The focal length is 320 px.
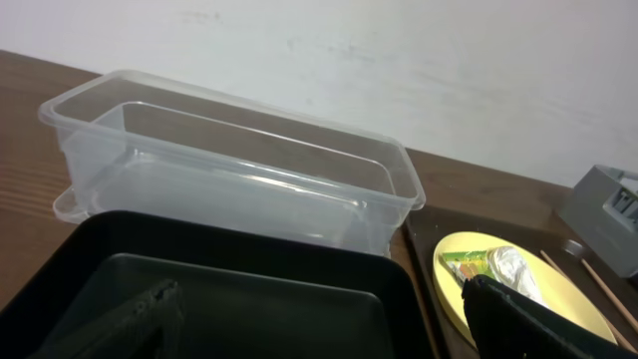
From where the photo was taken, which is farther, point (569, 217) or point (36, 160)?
point (569, 217)

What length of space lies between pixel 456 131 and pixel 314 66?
298 mm

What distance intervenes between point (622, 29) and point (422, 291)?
1.901 ft

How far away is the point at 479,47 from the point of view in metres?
0.55

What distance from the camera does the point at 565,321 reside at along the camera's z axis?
64 mm

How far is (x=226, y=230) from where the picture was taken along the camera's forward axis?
0.890 ft

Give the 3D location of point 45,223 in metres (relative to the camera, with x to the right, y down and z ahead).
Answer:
(-0.241, 0.038, 0.279)

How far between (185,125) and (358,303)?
26.8cm

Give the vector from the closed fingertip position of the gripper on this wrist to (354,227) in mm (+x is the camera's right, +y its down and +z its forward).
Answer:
(30, 9, 193)

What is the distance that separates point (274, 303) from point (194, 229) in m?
0.09

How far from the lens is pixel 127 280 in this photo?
25.3 cm

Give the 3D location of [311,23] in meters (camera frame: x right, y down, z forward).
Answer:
(-0.016, -0.252, 0.521)

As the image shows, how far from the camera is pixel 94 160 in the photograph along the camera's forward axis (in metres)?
0.26

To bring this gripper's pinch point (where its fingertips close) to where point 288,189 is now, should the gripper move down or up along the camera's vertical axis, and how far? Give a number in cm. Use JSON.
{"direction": "up", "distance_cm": 2.5}

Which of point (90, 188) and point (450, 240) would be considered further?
point (450, 240)

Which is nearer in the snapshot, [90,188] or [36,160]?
[90,188]

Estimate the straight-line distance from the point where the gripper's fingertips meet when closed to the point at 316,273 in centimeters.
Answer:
20.7

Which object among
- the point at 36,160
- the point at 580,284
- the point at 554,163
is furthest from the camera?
the point at 554,163

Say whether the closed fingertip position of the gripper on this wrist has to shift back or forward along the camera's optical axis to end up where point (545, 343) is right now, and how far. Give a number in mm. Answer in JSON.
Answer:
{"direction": "back", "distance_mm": 36}

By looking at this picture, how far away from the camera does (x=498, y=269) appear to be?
367 mm

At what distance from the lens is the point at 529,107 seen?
0.60 metres

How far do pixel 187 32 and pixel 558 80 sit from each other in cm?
65.0

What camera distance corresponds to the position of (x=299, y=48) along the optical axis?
53.9 centimetres

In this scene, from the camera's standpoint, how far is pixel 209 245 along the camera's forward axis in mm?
276

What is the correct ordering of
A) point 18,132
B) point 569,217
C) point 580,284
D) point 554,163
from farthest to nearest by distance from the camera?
point 554,163 > point 569,217 > point 580,284 > point 18,132

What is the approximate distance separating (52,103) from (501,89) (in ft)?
2.10

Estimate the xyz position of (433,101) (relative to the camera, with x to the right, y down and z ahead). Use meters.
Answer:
(0.204, -0.144, 0.592)
